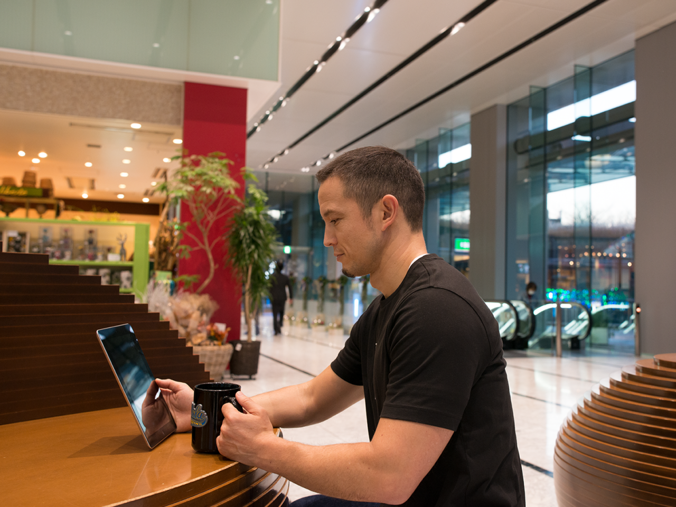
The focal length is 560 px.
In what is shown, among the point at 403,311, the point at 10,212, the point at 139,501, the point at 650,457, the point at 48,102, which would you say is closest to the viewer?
the point at 139,501

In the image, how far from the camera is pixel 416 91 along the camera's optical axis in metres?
10.4

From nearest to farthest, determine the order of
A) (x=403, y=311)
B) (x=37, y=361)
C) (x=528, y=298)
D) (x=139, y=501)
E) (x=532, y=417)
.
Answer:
(x=139, y=501) → (x=403, y=311) → (x=37, y=361) → (x=532, y=417) → (x=528, y=298)

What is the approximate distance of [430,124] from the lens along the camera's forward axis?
12.8m

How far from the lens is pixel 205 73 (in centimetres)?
633

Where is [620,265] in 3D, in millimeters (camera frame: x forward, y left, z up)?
(9328, -4709, -198)

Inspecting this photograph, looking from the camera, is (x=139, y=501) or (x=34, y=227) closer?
(x=139, y=501)

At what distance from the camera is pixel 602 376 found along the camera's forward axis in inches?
258

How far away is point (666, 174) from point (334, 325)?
7.27 metres

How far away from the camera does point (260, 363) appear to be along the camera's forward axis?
7.73 meters

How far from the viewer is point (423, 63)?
8992 mm

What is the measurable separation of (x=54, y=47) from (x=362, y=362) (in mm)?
5790

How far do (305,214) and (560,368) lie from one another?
13421 mm

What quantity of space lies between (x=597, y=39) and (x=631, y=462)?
8.05 m

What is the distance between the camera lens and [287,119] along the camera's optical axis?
12.1 metres

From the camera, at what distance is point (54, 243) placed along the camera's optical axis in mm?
6496

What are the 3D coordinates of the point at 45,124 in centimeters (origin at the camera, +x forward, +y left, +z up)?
(674, 353, 155)

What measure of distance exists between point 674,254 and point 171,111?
6.73 meters

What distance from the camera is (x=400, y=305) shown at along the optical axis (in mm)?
1120

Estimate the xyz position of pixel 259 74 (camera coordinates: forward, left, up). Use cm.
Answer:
(649, 92, 208)

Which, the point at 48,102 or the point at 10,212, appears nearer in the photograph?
the point at 48,102

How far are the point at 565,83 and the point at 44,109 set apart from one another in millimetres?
8456

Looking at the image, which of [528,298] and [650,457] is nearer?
[650,457]
